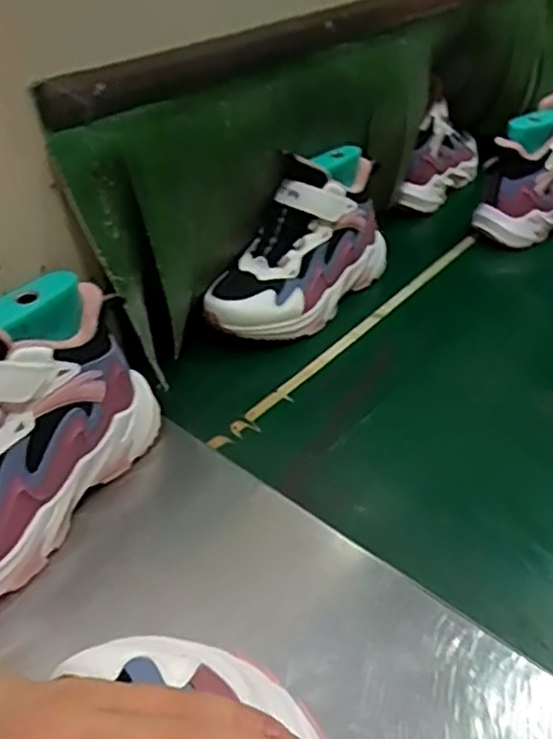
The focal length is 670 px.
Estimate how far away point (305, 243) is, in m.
0.613
